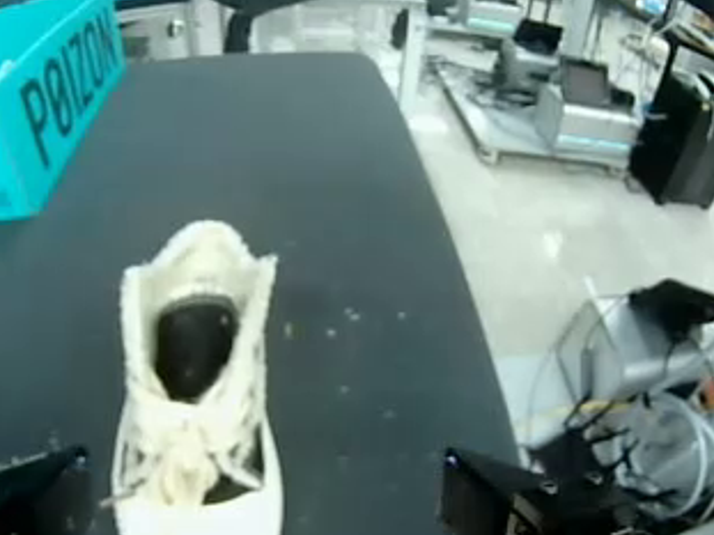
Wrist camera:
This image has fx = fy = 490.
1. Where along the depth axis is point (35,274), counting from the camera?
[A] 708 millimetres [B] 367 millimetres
[B]
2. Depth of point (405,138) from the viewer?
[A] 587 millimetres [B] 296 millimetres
[A]
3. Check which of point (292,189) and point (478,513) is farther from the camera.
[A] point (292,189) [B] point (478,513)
[A]
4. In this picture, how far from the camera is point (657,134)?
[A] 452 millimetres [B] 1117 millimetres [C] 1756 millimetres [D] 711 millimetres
[C]
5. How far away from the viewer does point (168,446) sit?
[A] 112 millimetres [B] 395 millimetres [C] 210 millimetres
[C]
